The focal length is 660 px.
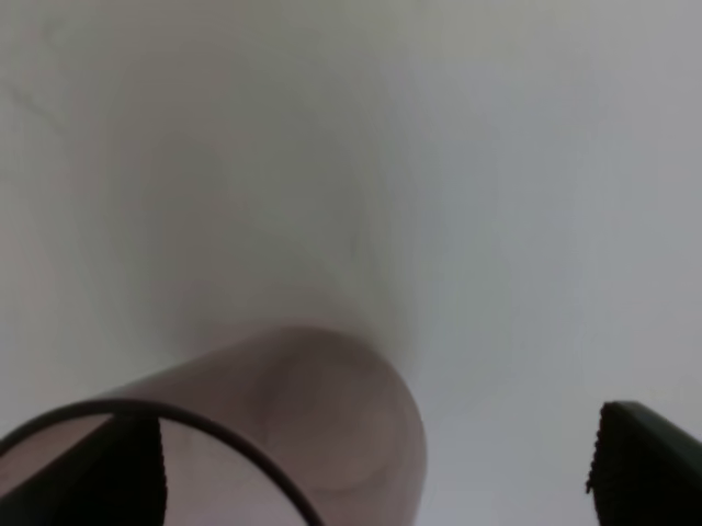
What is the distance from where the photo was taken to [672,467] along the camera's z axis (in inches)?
3.73

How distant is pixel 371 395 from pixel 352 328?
20 millimetres

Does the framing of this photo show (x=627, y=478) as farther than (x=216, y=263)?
No

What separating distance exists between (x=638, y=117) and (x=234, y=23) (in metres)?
0.099

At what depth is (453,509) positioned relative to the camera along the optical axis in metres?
0.204

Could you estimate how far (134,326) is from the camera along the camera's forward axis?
0.180m

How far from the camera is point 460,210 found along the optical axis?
0.171 meters

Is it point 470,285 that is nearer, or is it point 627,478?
point 627,478

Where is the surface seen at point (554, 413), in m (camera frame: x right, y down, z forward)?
(0.057, 0.043, 0.194)

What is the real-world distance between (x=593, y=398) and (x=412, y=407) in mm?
52

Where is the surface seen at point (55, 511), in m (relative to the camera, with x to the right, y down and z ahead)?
(-0.039, 0.031, 0.086)

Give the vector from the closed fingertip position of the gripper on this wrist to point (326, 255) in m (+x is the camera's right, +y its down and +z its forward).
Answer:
(-0.011, -0.033, 0.051)

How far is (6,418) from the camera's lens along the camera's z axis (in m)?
0.191

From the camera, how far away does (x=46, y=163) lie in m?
0.164

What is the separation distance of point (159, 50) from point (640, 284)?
5.31 inches

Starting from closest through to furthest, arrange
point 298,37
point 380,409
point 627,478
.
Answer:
point 627,478 → point 298,37 → point 380,409

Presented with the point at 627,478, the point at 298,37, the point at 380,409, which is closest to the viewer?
the point at 627,478

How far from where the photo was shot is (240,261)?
0.174 m

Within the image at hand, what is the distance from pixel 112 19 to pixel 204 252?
5.9cm

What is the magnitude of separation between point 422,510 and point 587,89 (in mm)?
130

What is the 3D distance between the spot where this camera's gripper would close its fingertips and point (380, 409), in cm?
6.4

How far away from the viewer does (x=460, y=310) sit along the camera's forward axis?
181 millimetres

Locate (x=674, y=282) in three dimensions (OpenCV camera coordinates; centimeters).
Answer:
(8.5, 0.4, 17.9)

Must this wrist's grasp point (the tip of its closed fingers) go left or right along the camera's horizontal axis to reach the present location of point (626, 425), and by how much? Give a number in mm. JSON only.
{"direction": "right", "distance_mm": 40}

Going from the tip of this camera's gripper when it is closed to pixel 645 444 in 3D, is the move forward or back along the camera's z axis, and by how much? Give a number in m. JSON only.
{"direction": "back", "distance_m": 0.022}

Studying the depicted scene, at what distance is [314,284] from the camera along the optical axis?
0.176 meters

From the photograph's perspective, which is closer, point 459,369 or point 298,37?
point 298,37
